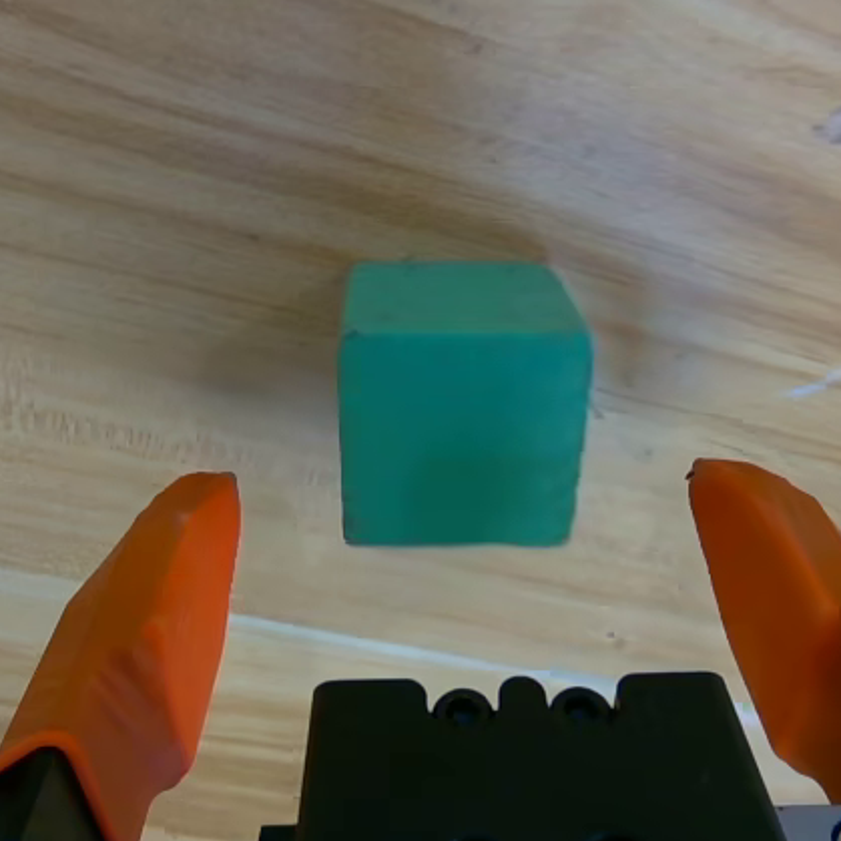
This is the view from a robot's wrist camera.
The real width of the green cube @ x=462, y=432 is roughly 1.6 in.
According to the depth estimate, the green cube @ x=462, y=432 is 5.1 in from the camera.
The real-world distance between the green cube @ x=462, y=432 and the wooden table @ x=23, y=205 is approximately 3.7 in.
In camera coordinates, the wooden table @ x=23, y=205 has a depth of 5.9 in.
